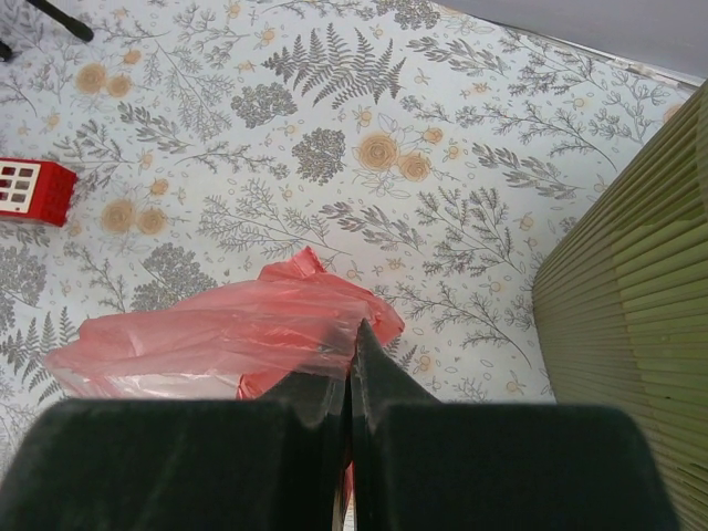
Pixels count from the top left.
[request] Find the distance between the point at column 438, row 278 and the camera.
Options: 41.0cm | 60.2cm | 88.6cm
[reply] 41.0cm
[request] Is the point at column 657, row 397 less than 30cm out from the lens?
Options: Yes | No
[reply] Yes
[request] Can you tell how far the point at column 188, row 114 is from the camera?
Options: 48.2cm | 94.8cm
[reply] 48.2cm
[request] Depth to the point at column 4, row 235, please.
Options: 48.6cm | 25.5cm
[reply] 48.6cm
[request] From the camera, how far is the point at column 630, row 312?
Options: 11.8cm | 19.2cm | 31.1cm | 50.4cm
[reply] 19.2cm
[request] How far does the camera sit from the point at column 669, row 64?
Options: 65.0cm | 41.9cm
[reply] 41.9cm
